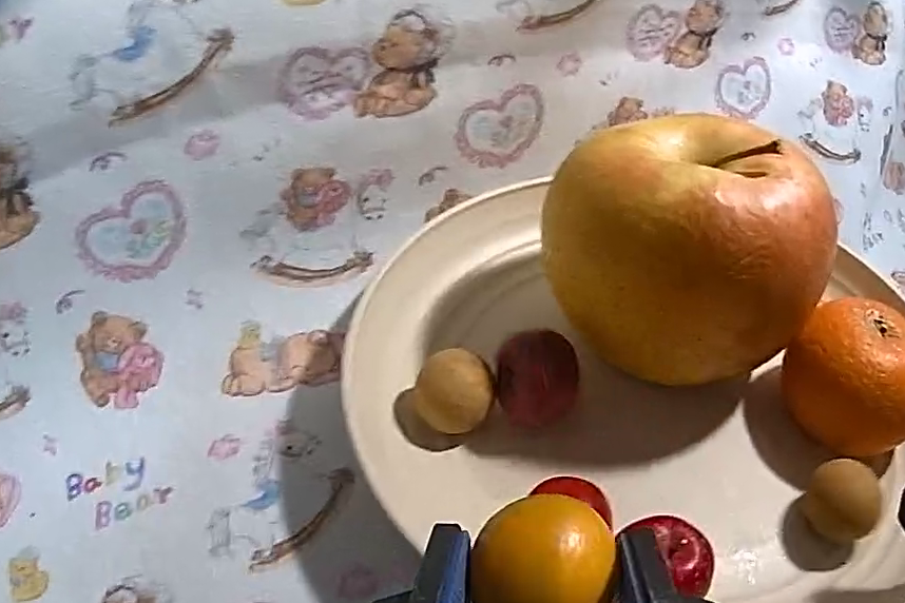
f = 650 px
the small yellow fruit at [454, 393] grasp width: 2 centimetres
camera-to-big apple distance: 15 centimetres
